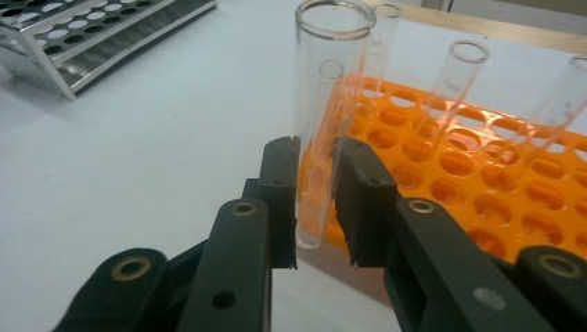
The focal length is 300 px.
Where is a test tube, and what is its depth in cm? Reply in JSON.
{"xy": [467, 57], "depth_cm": 12.5}
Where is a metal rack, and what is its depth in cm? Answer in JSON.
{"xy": [65, 38], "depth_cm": 28.3}
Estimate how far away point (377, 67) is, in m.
0.18
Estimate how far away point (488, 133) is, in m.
0.19
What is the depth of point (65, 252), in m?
0.20
